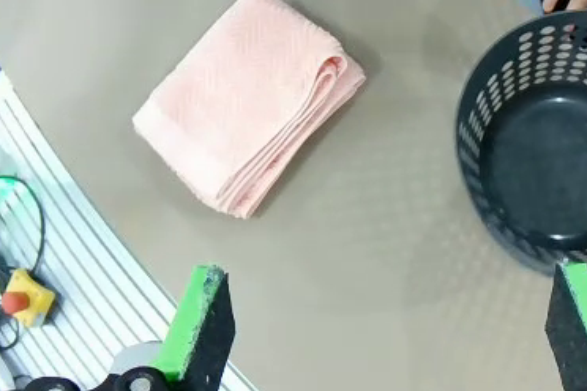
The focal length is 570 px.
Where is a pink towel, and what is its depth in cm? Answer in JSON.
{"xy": [267, 76], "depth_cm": 69.3}
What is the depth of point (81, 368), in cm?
83.3
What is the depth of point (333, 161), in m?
0.716
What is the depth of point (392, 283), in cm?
66.9
